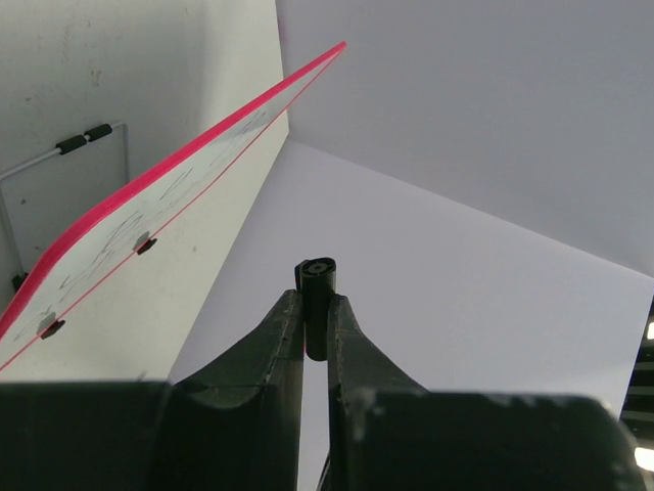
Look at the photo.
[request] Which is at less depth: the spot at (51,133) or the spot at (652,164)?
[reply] the spot at (51,133)
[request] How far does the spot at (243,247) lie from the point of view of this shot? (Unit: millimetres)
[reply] 1003 millimetres
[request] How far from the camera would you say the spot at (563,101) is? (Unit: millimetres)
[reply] 669 millimetres
